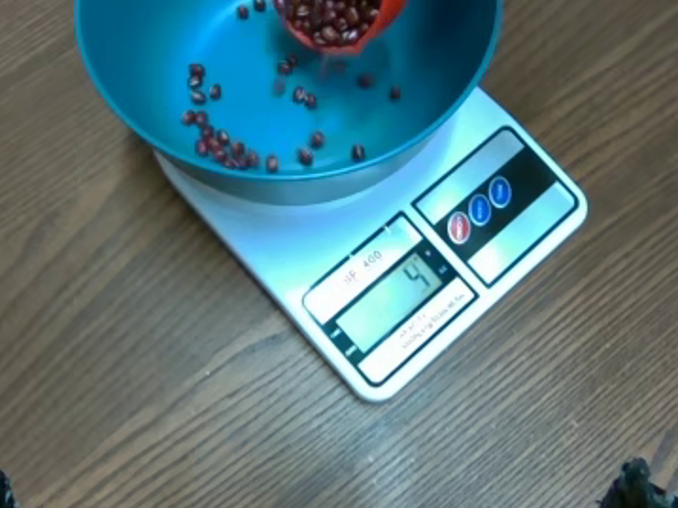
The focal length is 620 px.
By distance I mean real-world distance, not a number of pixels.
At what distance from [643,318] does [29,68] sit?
35.9 centimetres

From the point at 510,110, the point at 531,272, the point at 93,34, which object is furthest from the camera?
the point at 510,110

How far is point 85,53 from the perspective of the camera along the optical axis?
23.1cm

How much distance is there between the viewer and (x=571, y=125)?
34.3cm

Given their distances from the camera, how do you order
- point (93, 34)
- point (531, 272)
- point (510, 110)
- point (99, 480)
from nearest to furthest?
point (93, 34), point (99, 480), point (531, 272), point (510, 110)

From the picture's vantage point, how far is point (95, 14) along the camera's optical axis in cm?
24.7

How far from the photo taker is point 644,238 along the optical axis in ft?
1.055

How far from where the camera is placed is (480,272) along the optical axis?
0.971ft

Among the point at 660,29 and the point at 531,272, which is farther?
the point at 660,29

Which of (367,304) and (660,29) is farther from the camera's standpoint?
(660,29)

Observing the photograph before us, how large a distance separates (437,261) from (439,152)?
0.056 metres

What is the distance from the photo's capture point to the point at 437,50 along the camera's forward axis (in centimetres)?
29.0

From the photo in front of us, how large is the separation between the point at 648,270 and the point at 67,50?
34.1 cm

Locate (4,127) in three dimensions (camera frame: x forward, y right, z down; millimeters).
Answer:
(337, -186, -70)

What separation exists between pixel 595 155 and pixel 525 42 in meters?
0.079

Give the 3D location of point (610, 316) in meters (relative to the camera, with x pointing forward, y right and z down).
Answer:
(0.307, 0.135, 0.031)

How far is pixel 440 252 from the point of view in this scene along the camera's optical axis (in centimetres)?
29.6

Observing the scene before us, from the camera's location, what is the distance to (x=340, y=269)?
289mm

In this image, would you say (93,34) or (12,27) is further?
(12,27)

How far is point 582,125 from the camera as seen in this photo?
34.4 centimetres

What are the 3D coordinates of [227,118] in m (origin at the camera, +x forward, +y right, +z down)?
(0.294, -0.053, -0.064)

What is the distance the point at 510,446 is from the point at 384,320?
0.275 feet

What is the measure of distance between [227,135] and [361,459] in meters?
0.164
